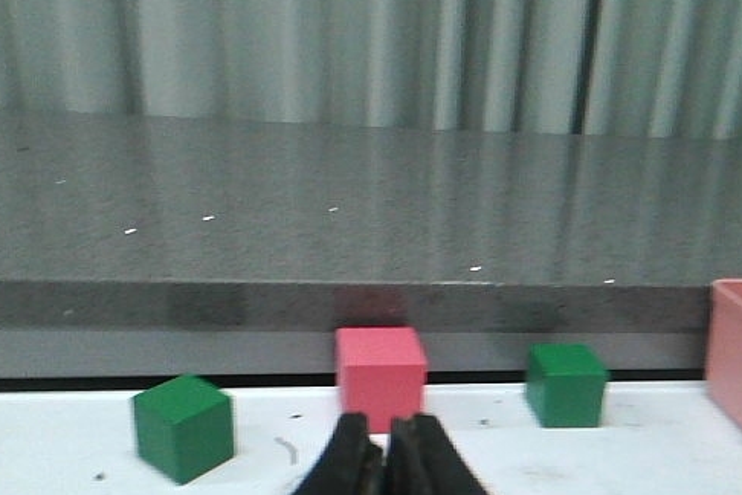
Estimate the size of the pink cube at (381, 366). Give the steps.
Real size ≈ 8.0 cm
Opposite edges: (381, 327), (381, 431)
Size in the image = 431 - 327 = 104 px
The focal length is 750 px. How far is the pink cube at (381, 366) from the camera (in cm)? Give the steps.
Depth = focal length · real size / size in the image = 750 · 8.0 / 104 = 57.7 cm
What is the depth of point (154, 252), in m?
0.612
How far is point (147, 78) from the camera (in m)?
1.118
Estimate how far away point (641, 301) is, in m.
0.625
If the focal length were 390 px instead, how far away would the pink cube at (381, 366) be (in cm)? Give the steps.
Depth = focal length · real size / size in the image = 390 · 8.0 / 104 = 30.0 cm
